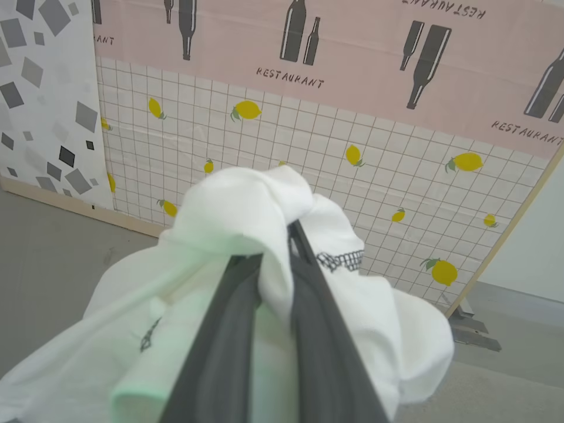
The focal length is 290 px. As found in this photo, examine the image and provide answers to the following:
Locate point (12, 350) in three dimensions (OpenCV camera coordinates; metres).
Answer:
(-0.658, 0.342, 0.646)

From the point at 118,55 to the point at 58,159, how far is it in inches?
18.35

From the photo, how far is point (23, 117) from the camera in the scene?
0.876 meters

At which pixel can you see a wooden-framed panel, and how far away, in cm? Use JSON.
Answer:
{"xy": [355, 117], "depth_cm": 72.8}

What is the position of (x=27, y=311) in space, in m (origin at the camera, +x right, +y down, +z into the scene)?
(-0.693, 0.274, 0.730)

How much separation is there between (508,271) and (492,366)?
0.358 meters

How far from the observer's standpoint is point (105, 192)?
979 millimetres

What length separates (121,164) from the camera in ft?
2.997

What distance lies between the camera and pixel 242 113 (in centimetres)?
76.5

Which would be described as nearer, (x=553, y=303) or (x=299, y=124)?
(x=299, y=124)

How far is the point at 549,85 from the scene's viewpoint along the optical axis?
0.631 meters

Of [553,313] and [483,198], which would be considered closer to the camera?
[483,198]

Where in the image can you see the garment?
(238, 212)

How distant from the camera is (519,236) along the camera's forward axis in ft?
3.259

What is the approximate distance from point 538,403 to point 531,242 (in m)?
0.748

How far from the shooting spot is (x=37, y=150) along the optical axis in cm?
93.6

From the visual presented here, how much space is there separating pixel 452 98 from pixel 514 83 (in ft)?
0.410

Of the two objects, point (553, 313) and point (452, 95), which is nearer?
point (452, 95)

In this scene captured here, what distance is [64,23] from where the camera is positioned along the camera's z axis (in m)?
0.707
